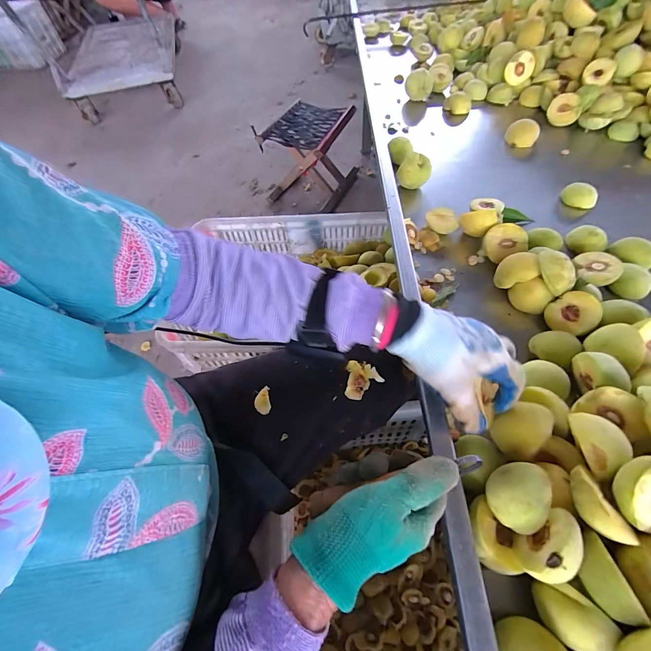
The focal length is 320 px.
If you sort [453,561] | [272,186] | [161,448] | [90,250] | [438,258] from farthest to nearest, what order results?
[272,186]
[438,258]
[453,561]
[161,448]
[90,250]

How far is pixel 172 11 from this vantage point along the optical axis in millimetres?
1983

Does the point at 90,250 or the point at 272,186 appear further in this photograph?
the point at 272,186

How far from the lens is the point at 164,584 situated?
20.5 centimetres

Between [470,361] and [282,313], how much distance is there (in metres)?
0.163

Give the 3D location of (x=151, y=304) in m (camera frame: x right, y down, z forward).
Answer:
(-0.130, -0.016, 0.241)

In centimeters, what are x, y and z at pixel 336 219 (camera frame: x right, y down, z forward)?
(2.4, -23.4, 71.4)

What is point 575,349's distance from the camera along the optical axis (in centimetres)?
37.7

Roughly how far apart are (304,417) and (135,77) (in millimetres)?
1903

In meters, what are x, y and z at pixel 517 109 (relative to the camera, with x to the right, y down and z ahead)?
(0.424, -0.477, 0.716)

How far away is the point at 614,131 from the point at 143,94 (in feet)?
6.328

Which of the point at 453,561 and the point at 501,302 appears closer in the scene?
the point at 453,561

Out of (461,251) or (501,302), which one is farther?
(461,251)

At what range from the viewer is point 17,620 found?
148mm

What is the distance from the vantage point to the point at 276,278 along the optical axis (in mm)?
283

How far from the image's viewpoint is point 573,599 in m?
0.243

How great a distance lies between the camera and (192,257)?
0.886ft

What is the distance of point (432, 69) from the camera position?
755mm

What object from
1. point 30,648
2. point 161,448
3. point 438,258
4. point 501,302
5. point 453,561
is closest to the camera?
point 30,648

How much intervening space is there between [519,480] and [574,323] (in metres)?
0.234

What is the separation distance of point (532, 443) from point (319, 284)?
0.246 metres

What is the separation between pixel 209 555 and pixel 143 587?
0.111 meters

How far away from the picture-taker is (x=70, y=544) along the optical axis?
17.0 cm
